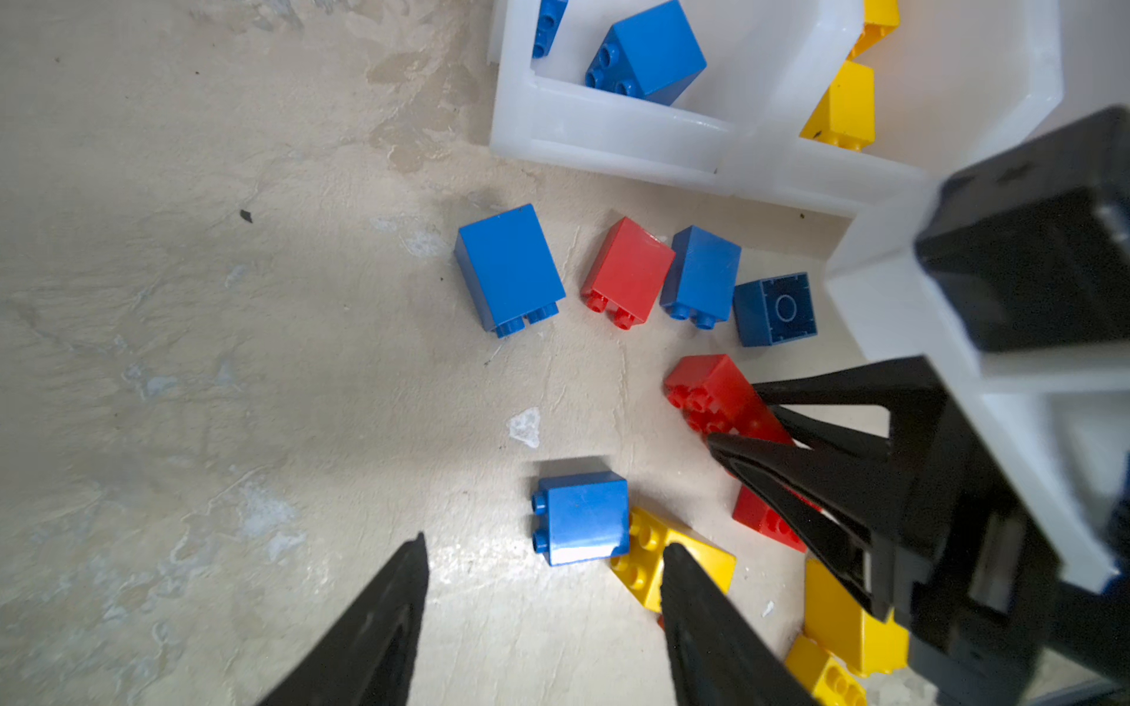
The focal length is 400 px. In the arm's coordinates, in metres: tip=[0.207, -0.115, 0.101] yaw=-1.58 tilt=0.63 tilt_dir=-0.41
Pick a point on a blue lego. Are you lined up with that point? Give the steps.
Blue lego: pixel (649, 60)
Spot straight below the gripper: (487, 483)
Gap right in the picture ≈ 0.065 m
Gap up in the picture ≈ 0.177 m
Picture right, in the arm's axes = (cos(yaw), sin(yaw)) = (cos(-1.58), sin(-1.58)) = (-0.009, -1.000)
Picture up, in the arm's axes = (-sin(yaw), cos(yaw)) = (1.000, -0.009)
Move = gap right × picture right + gap up × picture up = 0.065 × (-0.009, -1.000) + 0.177 × (1.000, -0.009) = (0.176, -0.067) m
Goal = tip + move = (0.207, -0.115) + (0.176, -0.067) = (0.383, -0.182) m
Distance to move = √(0.176² + (-0.067)²) = 0.188 m
Lined up (within 0.02 m)? 0.188 ≥ 0.02, so no
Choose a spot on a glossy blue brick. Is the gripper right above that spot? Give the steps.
Glossy blue brick: pixel (578, 503)
Spot straight below the gripper: (487, 483)
Gap right in the picture ≈ 0.039 m
Gap up in the picture ≈ -0.007 m
Picture right, in the arm's axes = (cos(yaw), sin(yaw)) = (cos(-1.58), sin(-1.58)) = (-0.009, -1.000)
Picture up, in the arm's axes = (-sin(yaw), cos(yaw)) = (1.000, -0.009)
Move = gap right × picture right + gap up × picture up = 0.039 × (-0.009, -1.000) + (-0.007) × (1.000, -0.009) = (-0.007, -0.039) m
Goal = tip + move = (0.207, -0.115) + (-0.007, -0.039) = (0.200, -0.154) m
Distance to move = √((-0.007)² + (-0.039)²) = 0.040 m
Lined up (within 0.02 m)? 0.040 ≥ 0.02, so no
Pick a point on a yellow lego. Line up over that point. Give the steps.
Yellow lego: pixel (868, 643)
Spot straight below the gripper: (487, 483)
Gap right in the picture ≈ 0.184 m
Gap up in the picture ≈ -0.076 m
Picture right, in the arm's axes = (cos(yaw), sin(yaw)) = (cos(-1.58), sin(-1.58)) = (-0.009, -1.000)
Picture up, in the arm's axes = (-sin(yaw), cos(yaw)) = (1.000, -0.009)
Move = gap right × picture right + gap up × picture up = 0.184 × (-0.009, -1.000) + (-0.076) × (1.000, -0.009) = (-0.078, -0.183) m
Goal = tip + move = (0.207, -0.115) + (-0.078, -0.183) = (0.129, -0.298) m
Distance to move = √((-0.078)² + (-0.183)²) = 0.199 m
Lined up before moving (within 0.02 m)? 0.199 ≥ 0.02, so no
